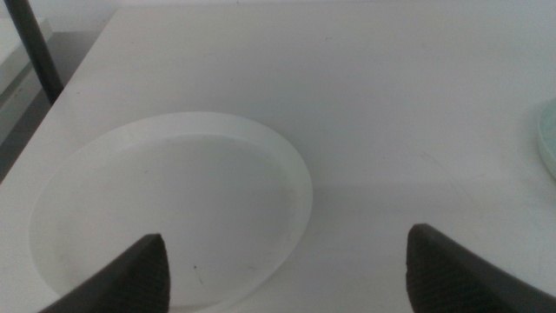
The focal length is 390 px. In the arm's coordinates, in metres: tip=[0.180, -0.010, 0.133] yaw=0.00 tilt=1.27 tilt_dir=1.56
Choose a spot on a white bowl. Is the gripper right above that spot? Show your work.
White bowl: at (165, 213)
Where the gripper would land: below the picture
Gap right in the picture ≈ -0.082 m
Gap up in the picture ≈ 0.120 m
Picture right, in the arm's axes = (cos(yaw), sin(yaw)) = (cos(0.00), sin(0.00)) = (1.000, 0.000)
Picture up, in the arm's axes = (-sin(yaw), cos(yaw)) = (0.000, 1.000)
Move = gap right · picture right + gap up · picture up = -0.082 · (1.000, 0.000) + 0.120 · (0.000, 1.000) = (-0.082, 0.120) m
Target = tip + move = (0.180, -0.010) + (-0.082, 0.120) = (0.098, 0.110) m
Length of the move = √((-0.082)² + 0.120²) = 0.145 m
Lined up (within 0.02 m)? 0.145 ≥ 0.02, so no
